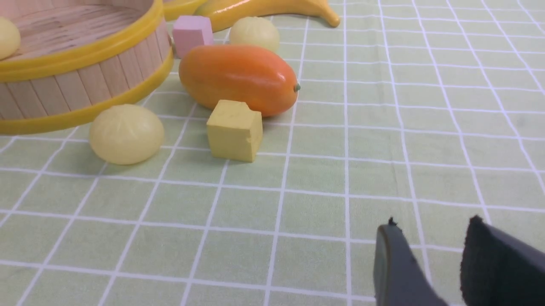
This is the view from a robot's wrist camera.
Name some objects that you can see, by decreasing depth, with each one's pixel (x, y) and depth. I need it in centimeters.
- pink cube block: [189, 32], 41.5 cm
- wooden basket: [75, 60], 32.0 cm
- yellow cube block: [234, 131], 29.4 cm

